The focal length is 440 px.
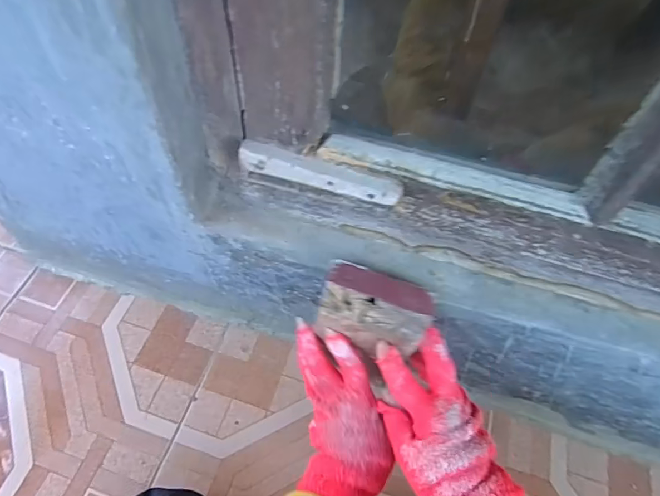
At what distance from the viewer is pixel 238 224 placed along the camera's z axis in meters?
0.42

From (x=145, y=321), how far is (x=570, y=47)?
42.45 inches

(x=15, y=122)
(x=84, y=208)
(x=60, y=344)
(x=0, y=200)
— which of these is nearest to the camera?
(x=15, y=122)

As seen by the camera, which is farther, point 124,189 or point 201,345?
point 201,345

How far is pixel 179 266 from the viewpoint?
1.683ft

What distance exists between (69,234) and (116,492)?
0.30 m

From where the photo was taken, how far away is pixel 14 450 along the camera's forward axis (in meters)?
0.51

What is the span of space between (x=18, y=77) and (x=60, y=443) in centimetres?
41.6

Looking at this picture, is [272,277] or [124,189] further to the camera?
[272,277]

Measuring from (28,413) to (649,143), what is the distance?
2.213 feet

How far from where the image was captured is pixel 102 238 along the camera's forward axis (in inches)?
20.28

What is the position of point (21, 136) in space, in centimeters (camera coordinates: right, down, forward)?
(-27.6, -10.0, 39.2)

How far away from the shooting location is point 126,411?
1.777ft

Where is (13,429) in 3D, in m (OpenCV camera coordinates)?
(-0.380, 0.218, 0.524)

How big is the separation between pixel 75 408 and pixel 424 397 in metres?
0.44

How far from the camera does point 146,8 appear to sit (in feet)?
0.85

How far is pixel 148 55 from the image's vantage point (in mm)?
277

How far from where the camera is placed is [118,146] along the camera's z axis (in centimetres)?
35.1

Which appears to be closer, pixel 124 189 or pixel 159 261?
pixel 124 189

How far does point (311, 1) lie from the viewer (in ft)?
0.82

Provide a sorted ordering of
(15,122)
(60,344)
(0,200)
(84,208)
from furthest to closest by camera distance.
1. (60,344)
2. (0,200)
3. (84,208)
4. (15,122)

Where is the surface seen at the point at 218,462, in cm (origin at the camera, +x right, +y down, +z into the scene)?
(-13.1, 25.2, 51.4)

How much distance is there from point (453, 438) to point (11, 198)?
1.757 feet
